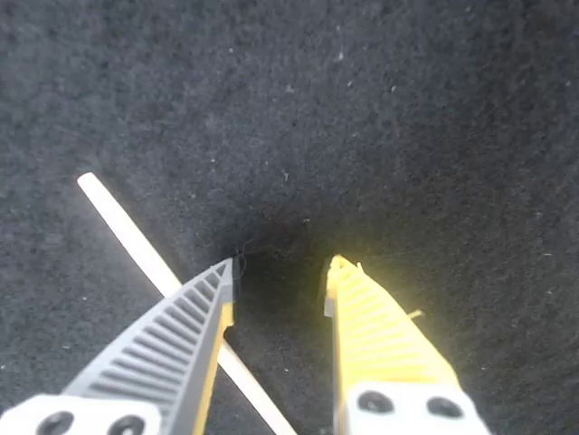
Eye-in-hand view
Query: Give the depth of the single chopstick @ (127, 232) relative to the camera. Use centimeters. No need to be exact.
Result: 11 cm
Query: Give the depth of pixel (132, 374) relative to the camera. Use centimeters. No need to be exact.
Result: 8 cm
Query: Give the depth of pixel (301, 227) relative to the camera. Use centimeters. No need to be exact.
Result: 11 cm
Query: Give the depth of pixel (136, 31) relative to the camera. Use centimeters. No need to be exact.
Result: 9 cm
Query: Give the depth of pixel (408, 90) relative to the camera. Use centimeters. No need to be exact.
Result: 10 cm
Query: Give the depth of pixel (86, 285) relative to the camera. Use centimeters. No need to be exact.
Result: 11 cm
